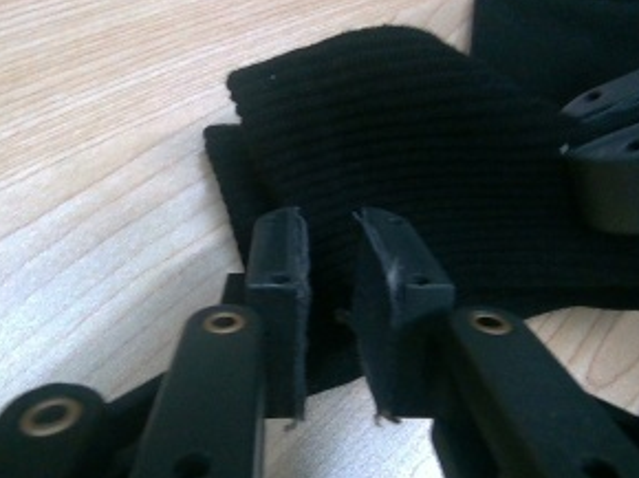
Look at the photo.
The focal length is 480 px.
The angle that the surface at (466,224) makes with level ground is 29 deg.
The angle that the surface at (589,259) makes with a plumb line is 44 deg.
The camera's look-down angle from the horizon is 61 deg.
